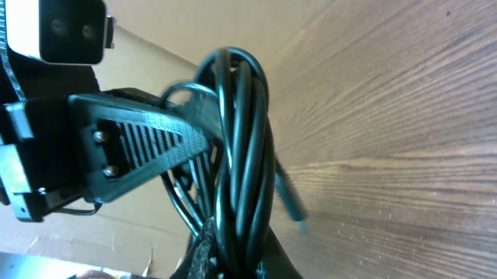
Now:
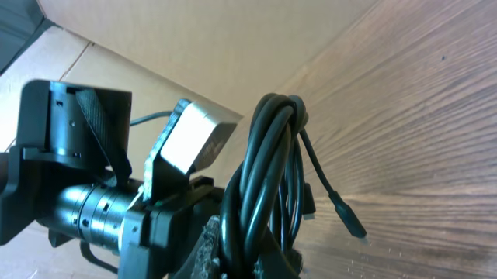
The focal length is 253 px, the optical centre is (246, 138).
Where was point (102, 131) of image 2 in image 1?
moved
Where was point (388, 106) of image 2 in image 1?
[386, 68]
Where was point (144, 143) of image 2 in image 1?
hidden
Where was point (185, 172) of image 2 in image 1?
moved
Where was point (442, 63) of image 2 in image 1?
[446, 20]
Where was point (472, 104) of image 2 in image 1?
[475, 61]
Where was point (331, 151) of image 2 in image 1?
[326, 117]
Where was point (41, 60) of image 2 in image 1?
hidden
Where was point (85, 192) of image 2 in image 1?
hidden
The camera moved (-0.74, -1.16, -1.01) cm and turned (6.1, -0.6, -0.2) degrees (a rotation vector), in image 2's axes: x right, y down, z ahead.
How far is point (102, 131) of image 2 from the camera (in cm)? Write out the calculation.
Match in image 1: it moved, so can't triangulate
Depth ≈ 17.9 cm
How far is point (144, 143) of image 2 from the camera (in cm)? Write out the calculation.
Match in image 1: hidden, so can't triangulate
Depth ≈ 92.6 cm
